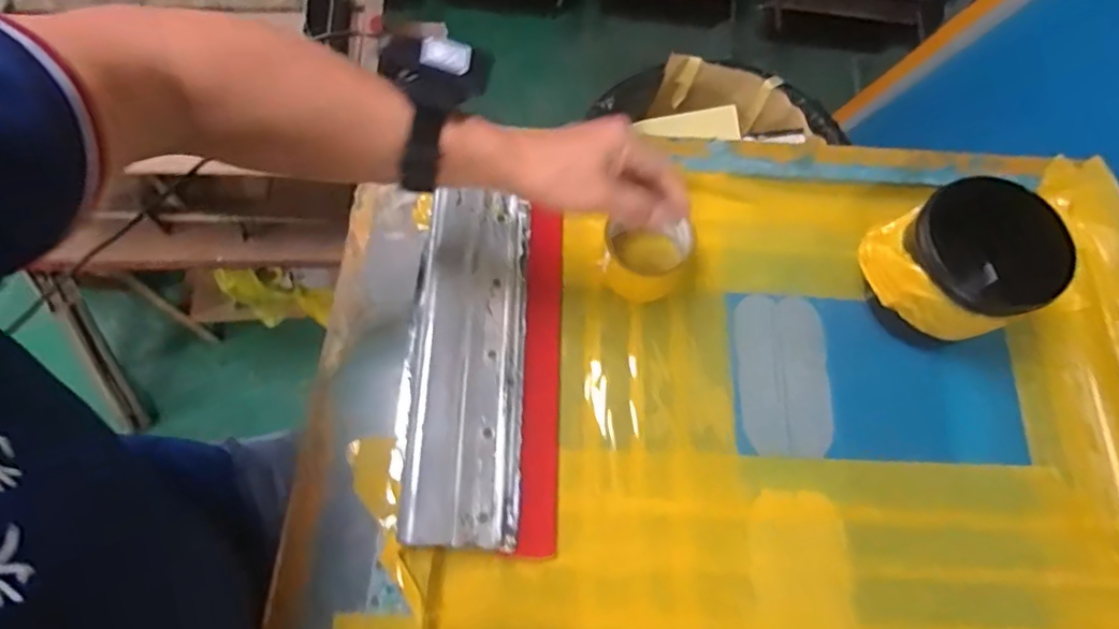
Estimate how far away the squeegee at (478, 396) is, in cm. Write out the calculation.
Edge pixels: (492, 191), (476, 548)
True span ≈ 31.9 cm
Span in pixels = √((492 - 476)² + (548 - 191)²) = 357 px
Focal length ≈ 610 px
Distance from the camera = focal length × true span / span in pixels = 610 × 31.9 / 357 = 54.5 cm
